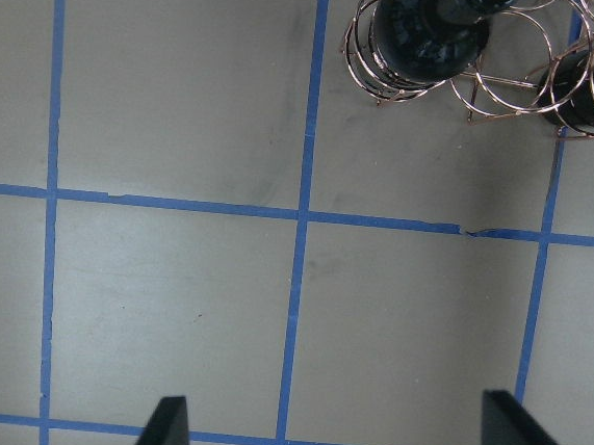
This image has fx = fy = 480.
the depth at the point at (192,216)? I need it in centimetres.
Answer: 46.9
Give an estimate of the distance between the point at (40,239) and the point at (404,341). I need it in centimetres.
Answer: 37.5
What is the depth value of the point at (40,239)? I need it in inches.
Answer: 18.6
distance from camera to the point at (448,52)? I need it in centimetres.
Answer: 28.3
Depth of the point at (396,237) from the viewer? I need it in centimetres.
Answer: 47.0
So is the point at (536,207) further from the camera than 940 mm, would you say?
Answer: No
